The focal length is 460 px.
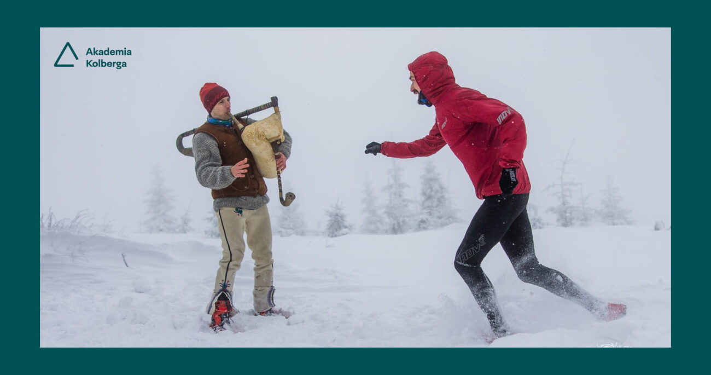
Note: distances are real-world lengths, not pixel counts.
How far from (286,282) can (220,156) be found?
2.32 meters

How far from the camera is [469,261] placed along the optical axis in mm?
3348

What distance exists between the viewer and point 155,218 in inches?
564

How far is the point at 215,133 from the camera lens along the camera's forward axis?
4.01 metres

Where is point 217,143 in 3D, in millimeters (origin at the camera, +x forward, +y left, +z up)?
(4000, 1190, 377)

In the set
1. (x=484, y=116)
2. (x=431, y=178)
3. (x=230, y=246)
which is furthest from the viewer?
(x=431, y=178)

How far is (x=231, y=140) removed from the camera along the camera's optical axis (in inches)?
161

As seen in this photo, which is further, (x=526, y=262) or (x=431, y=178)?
(x=431, y=178)

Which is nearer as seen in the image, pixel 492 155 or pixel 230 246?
pixel 492 155

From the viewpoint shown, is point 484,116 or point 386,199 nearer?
point 484,116

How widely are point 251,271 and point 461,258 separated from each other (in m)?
3.50

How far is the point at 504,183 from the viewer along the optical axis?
3.05 m

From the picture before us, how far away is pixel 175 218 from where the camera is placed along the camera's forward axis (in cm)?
1403

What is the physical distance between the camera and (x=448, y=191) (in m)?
12.7

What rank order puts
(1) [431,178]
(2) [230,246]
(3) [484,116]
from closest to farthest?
(3) [484,116]
(2) [230,246]
(1) [431,178]

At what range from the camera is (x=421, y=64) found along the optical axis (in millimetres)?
3502

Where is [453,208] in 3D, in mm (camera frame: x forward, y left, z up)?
(12469, -2638, -573)

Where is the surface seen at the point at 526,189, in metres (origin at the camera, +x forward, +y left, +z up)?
(3.38, -1.25, -0.02)

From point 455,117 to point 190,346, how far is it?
2.60 m

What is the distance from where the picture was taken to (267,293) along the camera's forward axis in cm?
432

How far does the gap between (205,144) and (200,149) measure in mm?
60

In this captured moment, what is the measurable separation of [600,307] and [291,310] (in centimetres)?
262

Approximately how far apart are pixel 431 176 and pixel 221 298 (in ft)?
30.5
